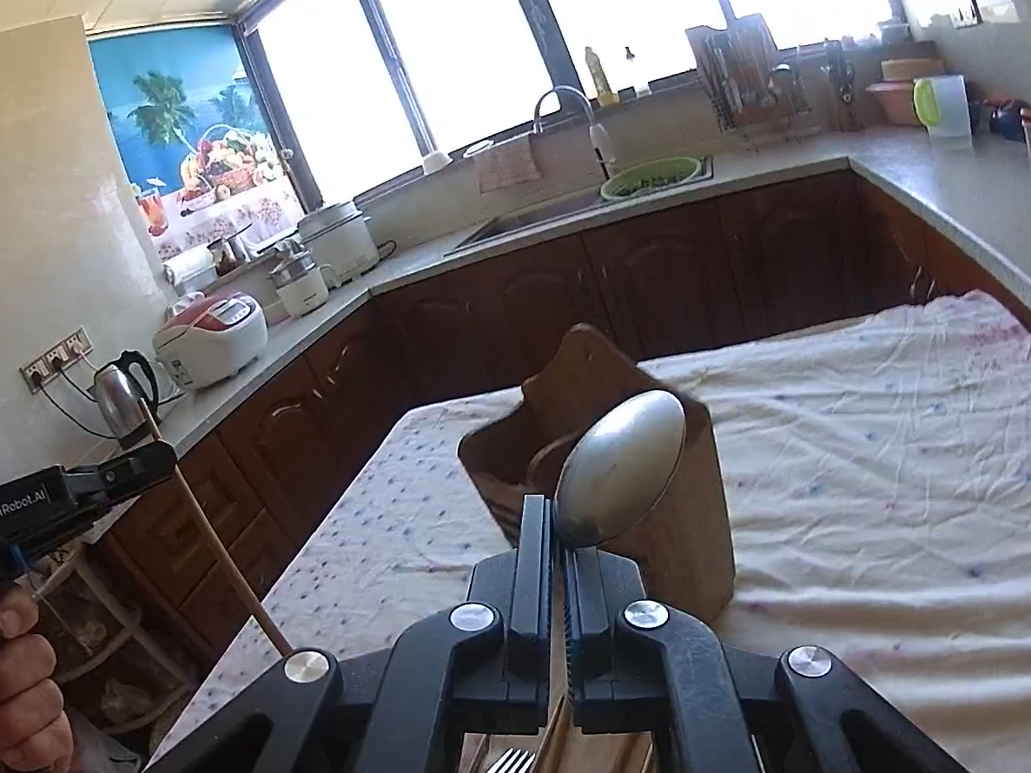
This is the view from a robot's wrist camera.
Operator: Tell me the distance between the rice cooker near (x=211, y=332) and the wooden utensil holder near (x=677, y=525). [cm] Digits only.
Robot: 128.7
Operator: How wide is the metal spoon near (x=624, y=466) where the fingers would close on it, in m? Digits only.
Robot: 0.021
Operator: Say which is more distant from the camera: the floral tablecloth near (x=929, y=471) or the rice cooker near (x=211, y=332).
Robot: rice cooker
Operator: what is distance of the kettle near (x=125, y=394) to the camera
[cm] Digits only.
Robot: 109.6
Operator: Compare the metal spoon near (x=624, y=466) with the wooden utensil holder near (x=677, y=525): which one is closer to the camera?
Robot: metal spoon
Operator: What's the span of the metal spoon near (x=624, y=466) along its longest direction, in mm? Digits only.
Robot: 38
